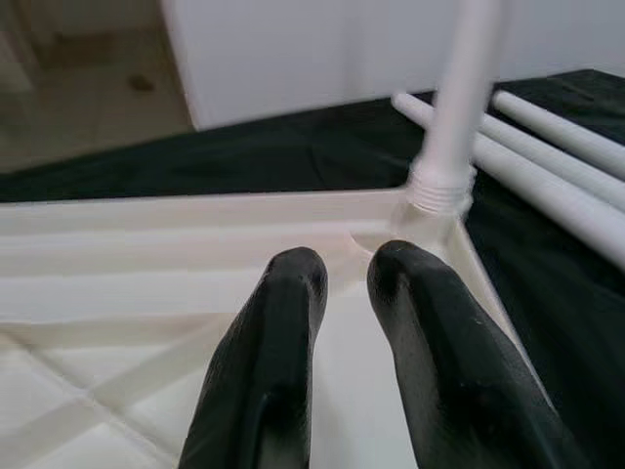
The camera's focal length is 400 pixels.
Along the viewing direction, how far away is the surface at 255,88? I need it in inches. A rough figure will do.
That's 18 inches.
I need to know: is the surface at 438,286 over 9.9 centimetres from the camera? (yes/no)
No.
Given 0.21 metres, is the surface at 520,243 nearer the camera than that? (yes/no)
No.
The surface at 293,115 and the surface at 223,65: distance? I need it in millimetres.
The distance is about 102 millimetres.
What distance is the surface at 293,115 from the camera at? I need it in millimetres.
Maybe 495 millimetres.
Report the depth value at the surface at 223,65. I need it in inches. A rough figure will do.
That's 17 inches.
